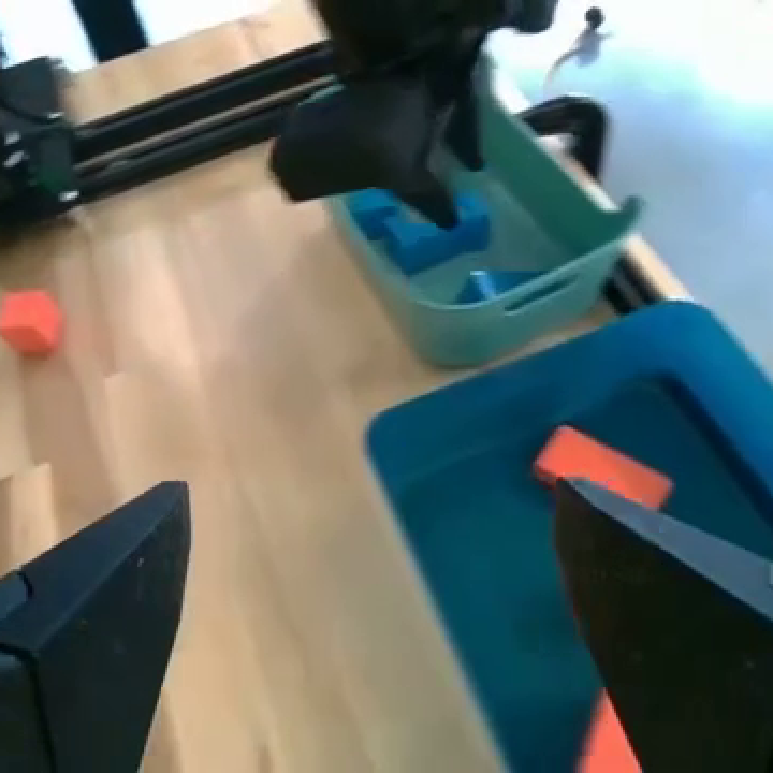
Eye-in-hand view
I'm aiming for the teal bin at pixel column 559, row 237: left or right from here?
right

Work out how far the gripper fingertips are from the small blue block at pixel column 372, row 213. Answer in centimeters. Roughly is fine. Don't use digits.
thirty-eight centimetres

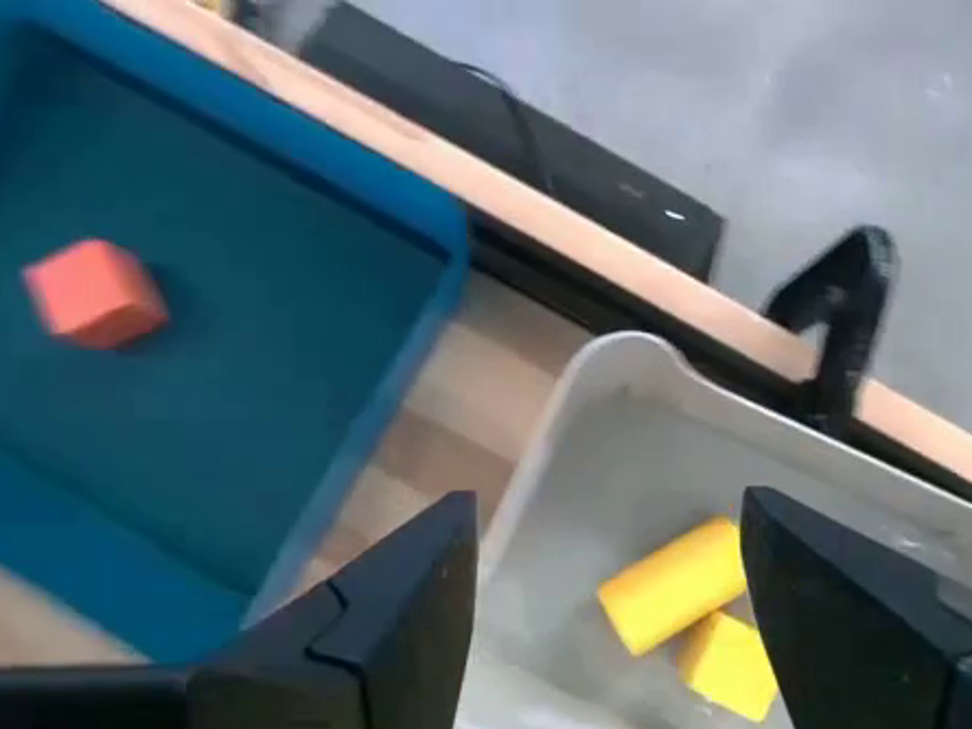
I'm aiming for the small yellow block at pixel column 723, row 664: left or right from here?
right

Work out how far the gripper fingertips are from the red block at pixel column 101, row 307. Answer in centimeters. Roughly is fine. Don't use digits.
twenty-six centimetres

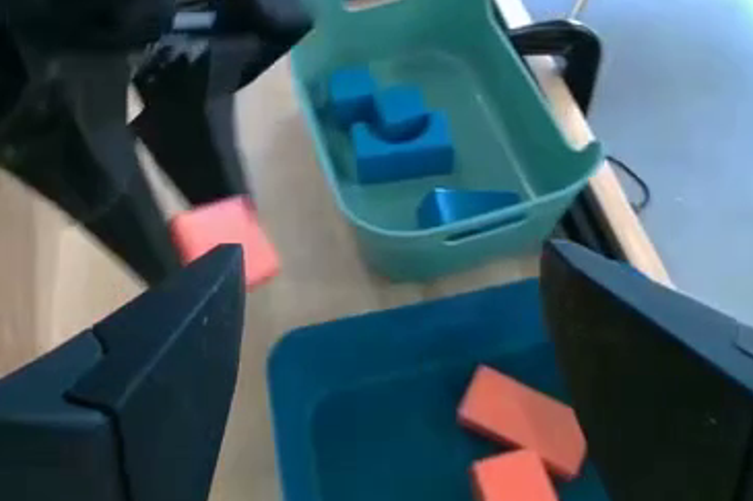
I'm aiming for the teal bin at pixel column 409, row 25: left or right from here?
right

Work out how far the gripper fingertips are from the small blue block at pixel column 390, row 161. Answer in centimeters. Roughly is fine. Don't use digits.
thirty-two centimetres

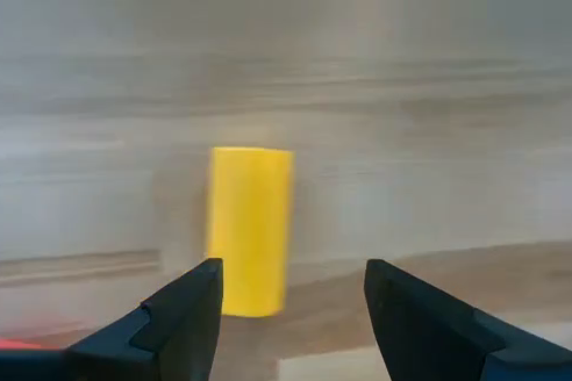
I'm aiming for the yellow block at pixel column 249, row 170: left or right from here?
left

